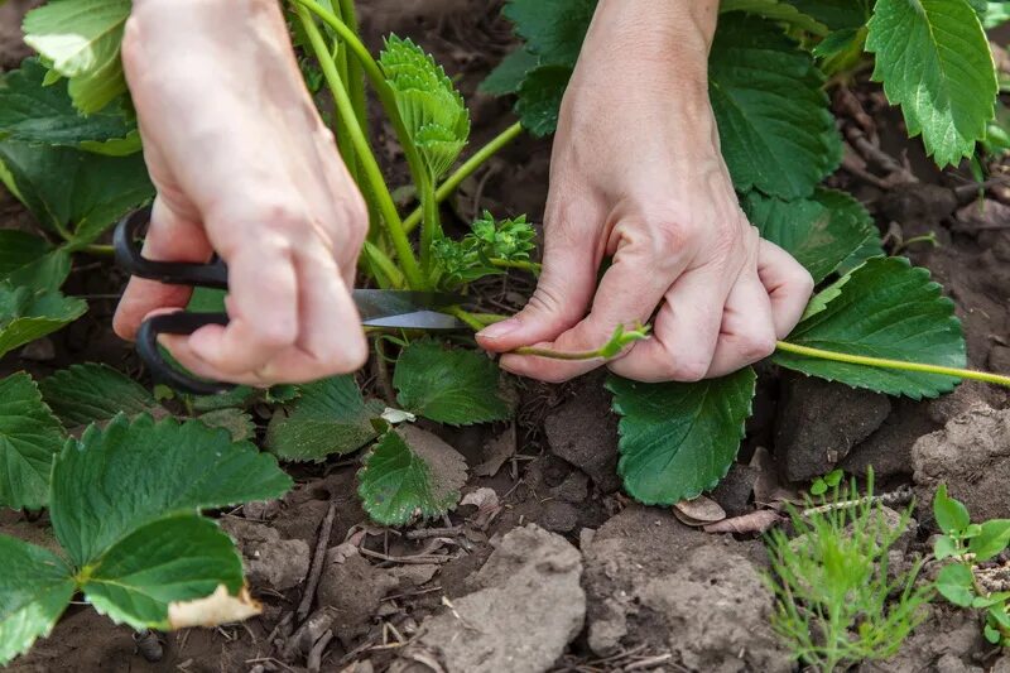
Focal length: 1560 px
Range to pixel (x=740, y=25)?
Answer: 77 centimeters
Range to pixel (x=754, y=118)?
Answer: 77 centimeters
Range to the hairy stem near (x=364, y=154)?
Answer: 68 centimeters
Range to the leaf stem near (x=463, y=169)?
Answer: 77 centimeters
Range to the green leaf near (x=150, y=480)?
Answer: 64 centimeters
